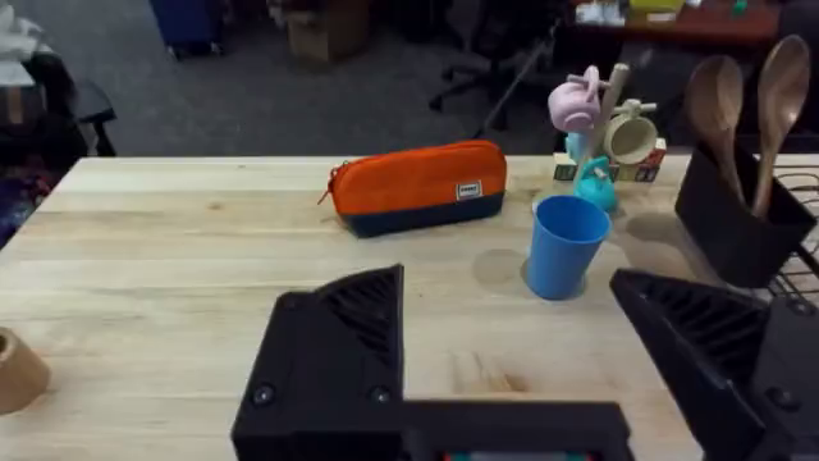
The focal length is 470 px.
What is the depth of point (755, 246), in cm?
46.5
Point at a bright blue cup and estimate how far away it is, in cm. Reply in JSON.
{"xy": [562, 246], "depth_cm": 46.3}
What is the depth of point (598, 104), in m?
0.528
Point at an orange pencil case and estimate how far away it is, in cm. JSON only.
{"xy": [416, 188], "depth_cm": 58.7}
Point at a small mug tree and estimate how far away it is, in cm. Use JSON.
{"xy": [595, 128], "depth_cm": 55.4}
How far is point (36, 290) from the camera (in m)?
0.546
